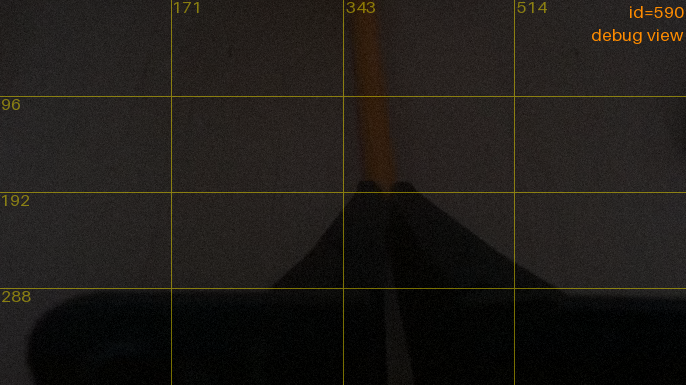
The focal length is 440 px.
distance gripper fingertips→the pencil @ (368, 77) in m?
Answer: 0.039
